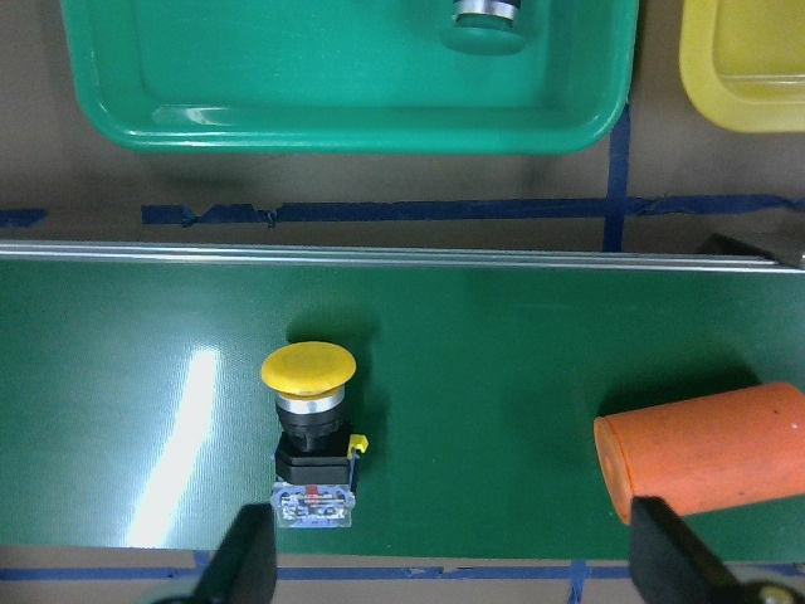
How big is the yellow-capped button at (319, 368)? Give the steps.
Actual span ≈ 3.8 cm
Edge pixels: (262, 368), (355, 368)
Span in the image = 355 - 262 = 93 px
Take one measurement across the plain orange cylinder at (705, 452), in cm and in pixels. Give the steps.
Actual span ≈ 4.5 cm
Edge pixels: (695, 397), (716, 509)
Span in the image = √((716 - 695)² + (509 - 397)²) = 114 px
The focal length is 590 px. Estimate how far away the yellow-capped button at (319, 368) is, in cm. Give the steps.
Distance = focal length × actual span / span in the image = 590 × 3.8 / 93 = 24.1 cm
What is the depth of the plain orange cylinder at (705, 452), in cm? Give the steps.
Distance = focal length × actual span / span in the image = 590 × 4.5 / 114 = 23.3 cm
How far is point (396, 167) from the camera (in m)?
0.299
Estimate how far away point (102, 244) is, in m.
0.259
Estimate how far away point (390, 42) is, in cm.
27.9
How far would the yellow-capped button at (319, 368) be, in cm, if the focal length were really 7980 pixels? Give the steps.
Distance = focal length × actual span / span in the image = 7980 × 3.8 / 93 = 326.1 cm
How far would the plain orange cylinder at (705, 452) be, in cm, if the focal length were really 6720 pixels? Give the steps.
Distance = focal length × actual span / span in the image = 6720 × 4.5 / 114 = 265.3 cm
